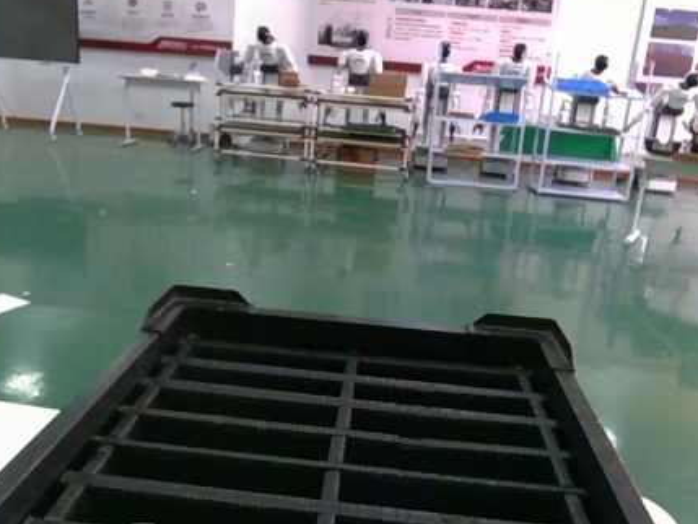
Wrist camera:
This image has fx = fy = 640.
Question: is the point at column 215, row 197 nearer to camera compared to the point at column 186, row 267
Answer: No

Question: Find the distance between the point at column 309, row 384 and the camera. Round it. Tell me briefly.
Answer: The camera is separated from the point at column 309, row 384 by 0.5 m.

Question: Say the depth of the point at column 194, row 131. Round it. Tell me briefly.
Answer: The estimated depth of the point at column 194, row 131 from the camera is 6.6 m.

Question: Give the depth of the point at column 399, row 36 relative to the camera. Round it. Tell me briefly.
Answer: The depth of the point at column 399, row 36 is 6.2 m.

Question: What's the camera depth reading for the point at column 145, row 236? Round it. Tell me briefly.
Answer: In this image, the depth of the point at column 145, row 236 is roughly 3.8 m.

